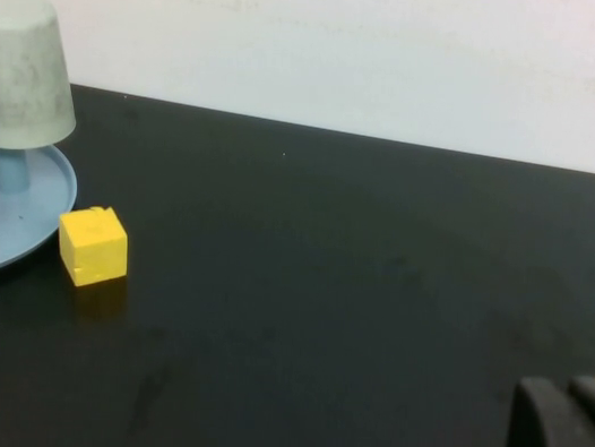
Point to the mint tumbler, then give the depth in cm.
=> <14, 69>, 34.9 centimeters
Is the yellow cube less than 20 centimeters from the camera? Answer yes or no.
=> No.
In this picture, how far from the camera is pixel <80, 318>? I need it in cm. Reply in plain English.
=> In camera coordinates, pixel <80, 318> has a depth of 35.3 centimeters.
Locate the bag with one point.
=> No bag in view, so I can't say.
